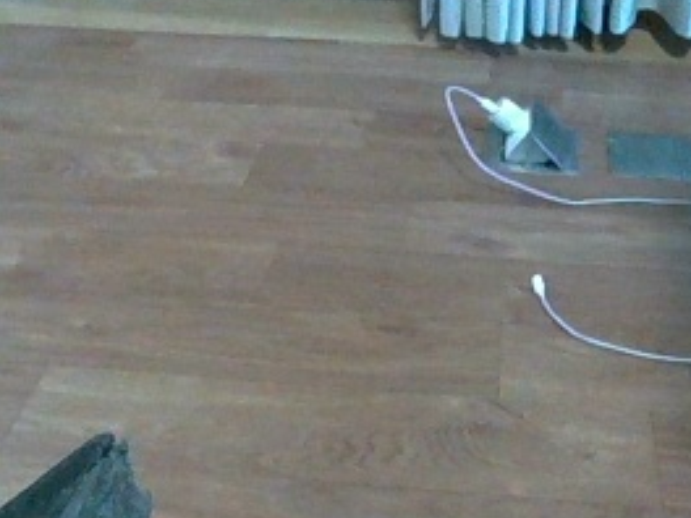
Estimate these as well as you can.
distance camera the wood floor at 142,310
approximately 105.5 centimetres
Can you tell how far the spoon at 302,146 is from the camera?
I can't answer that: there isn't a spoon in the photo.
